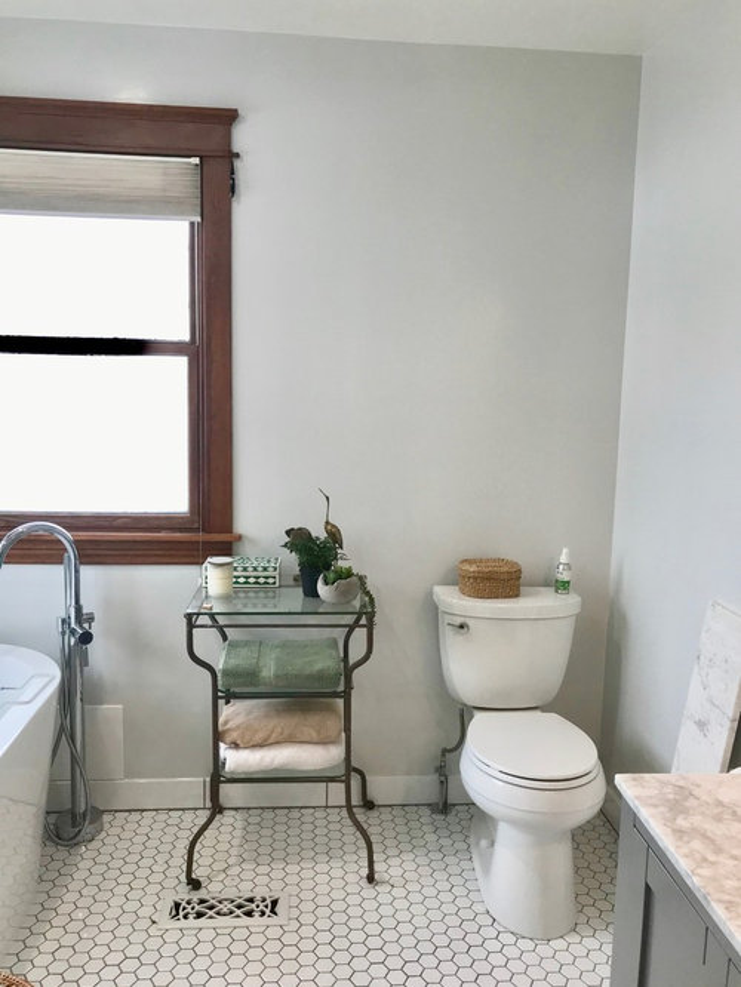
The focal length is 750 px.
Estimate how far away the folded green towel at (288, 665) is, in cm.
215.4
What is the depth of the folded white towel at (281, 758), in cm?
213.3
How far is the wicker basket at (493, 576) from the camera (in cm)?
235.0
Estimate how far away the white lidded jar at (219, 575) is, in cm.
225.0
